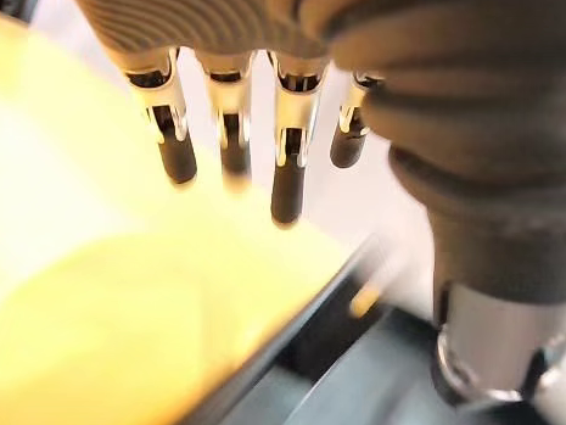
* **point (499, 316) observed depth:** 0.08 m
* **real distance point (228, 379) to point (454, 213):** 0.12 m
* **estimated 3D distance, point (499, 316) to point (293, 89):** 0.09 m
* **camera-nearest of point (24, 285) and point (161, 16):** Point (161, 16)
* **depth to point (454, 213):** 0.07 m
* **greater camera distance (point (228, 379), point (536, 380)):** Point (228, 379)
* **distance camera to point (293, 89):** 0.13 m
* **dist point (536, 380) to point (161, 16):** 0.11 m
